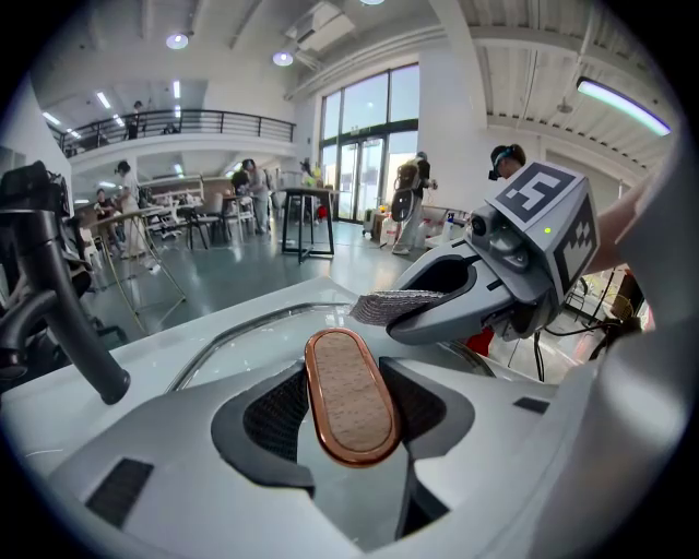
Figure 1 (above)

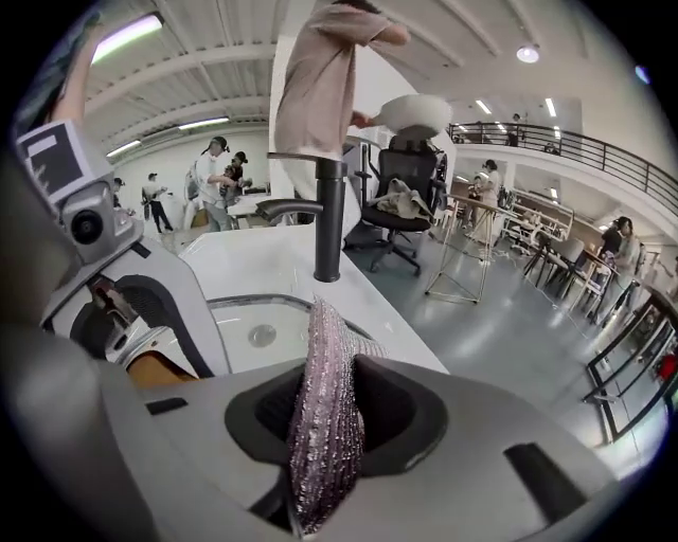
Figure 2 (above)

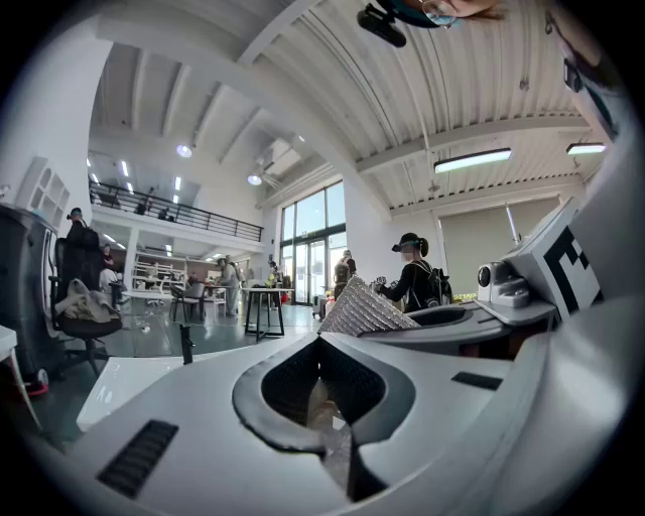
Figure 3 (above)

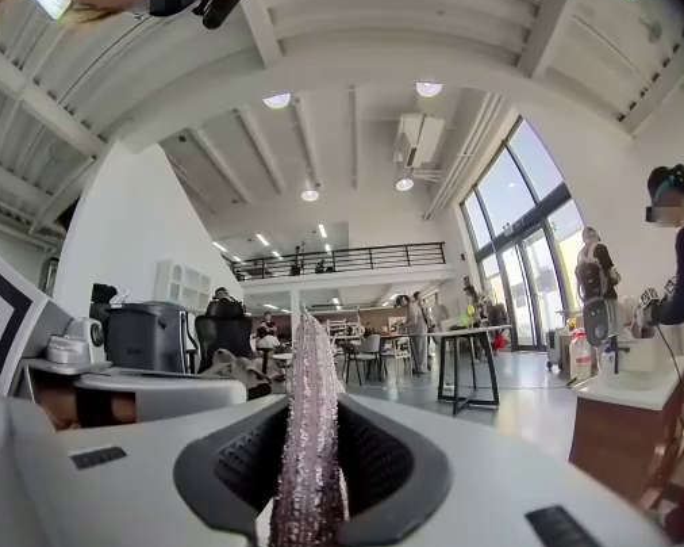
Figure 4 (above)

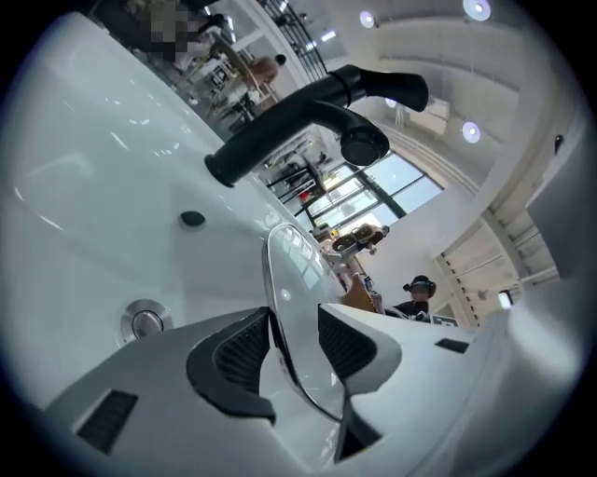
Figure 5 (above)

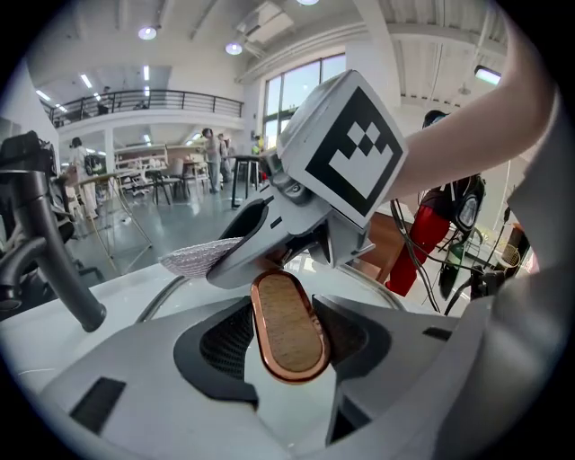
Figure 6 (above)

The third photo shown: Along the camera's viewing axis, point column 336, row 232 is 4.88 metres out.
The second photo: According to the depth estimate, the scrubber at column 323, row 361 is 0.08 metres from the camera.
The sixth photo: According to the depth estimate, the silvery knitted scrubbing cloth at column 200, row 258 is 0.12 metres from the camera.
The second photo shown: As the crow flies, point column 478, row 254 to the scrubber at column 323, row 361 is 2.51 metres.
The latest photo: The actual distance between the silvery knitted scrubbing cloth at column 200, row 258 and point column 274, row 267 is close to 0.07 metres.
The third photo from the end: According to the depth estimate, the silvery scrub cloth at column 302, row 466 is 0.06 metres from the camera.
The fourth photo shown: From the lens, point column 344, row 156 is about 5.87 metres away.
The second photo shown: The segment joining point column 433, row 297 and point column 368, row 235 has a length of 0.91 metres.
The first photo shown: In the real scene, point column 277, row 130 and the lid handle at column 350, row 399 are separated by 7.10 metres, point to point.
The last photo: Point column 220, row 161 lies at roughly 2.84 metres from the camera.
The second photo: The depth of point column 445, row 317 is 0.86 metres.
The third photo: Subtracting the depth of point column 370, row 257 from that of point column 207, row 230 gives 1.31 metres.
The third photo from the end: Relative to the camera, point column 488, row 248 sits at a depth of 4.81 metres.
